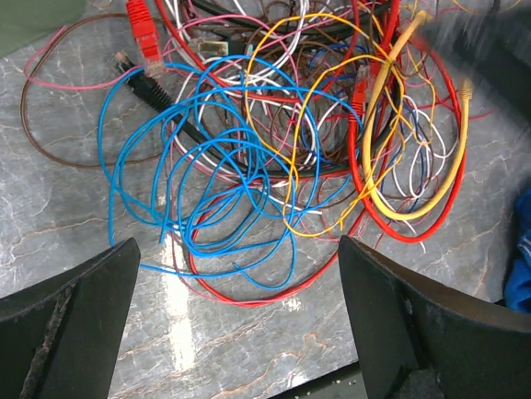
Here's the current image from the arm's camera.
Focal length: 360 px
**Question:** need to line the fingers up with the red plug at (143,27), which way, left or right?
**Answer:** The red plug at (143,27) is positioned to the gripper's left.

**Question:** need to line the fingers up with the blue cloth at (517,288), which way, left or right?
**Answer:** The blue cloth at (517,288) is positioned to the gripper's right.

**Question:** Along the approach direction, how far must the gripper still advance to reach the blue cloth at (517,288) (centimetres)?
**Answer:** The approach-axis offset between the TCP and the blue cloth at (517,288) is 10.9cm.

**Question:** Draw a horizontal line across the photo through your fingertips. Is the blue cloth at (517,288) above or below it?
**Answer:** The blue cloth at (517,288) appears below the fingertips in the photo.

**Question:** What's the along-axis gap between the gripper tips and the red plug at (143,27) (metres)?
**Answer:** Measured along the approach axis, the fingertips are short of the red plug at (143,27) by 0.122m.

